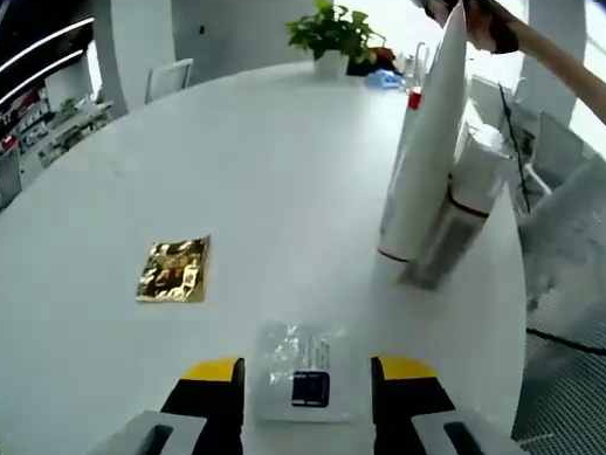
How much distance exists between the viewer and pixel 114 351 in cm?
12.6

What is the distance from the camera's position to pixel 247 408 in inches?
4.33

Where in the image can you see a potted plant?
[335,33]

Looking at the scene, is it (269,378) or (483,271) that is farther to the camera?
(483,271)

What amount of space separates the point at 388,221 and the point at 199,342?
14.2cm

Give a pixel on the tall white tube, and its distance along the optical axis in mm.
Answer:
[427, 140], 94 mm

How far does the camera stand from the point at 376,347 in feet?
0.452

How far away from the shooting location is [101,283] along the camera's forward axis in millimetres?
169

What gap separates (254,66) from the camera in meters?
2.208

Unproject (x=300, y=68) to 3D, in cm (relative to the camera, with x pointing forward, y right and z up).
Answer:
(109.8, -1.2, 83.1)

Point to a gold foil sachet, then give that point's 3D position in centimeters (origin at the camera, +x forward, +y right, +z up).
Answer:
(176, 269), at (18.3, -10.5, -3.3)

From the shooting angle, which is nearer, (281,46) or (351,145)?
(351,145)

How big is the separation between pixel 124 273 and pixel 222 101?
567mm

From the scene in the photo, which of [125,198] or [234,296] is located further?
[125,198]

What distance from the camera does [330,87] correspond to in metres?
0.695

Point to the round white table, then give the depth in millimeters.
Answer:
[252, 176], 283 millimeters

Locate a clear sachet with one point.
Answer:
(302,372)

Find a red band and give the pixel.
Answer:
[472,211]

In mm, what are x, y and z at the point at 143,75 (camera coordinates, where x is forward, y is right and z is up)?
(1711, -1533, 1547)

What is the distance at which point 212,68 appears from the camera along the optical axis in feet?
7.671

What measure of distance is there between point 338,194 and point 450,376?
0.642 ft

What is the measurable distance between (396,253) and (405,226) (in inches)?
0.89

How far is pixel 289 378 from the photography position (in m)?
0.124
